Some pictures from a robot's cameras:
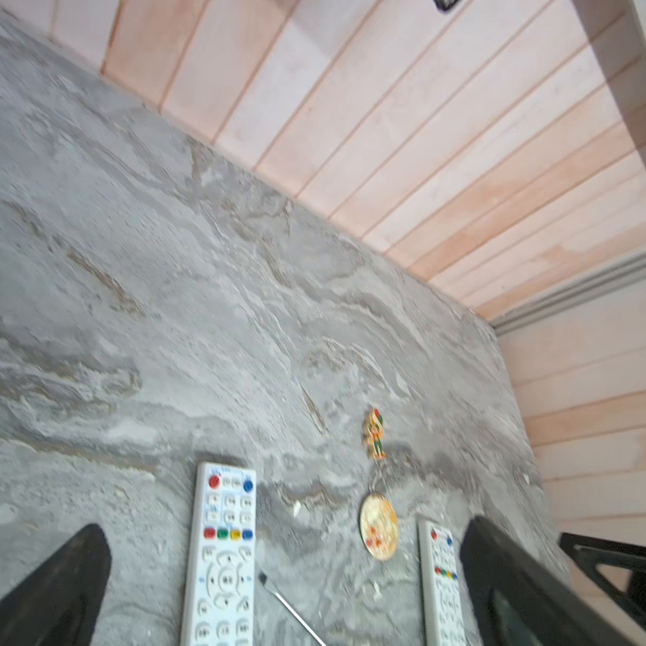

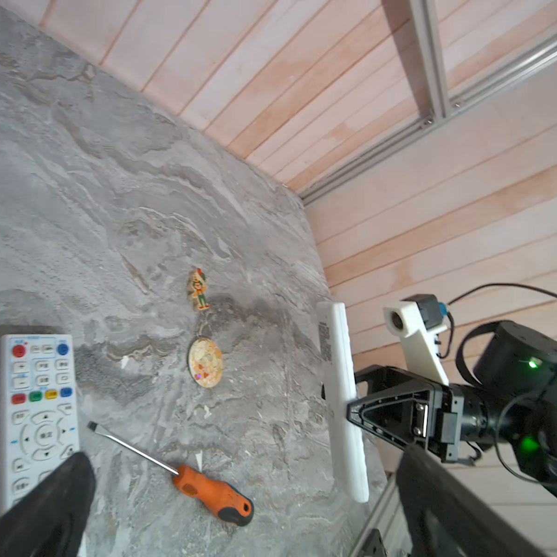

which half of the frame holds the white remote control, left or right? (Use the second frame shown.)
left
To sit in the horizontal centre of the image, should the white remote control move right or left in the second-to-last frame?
right
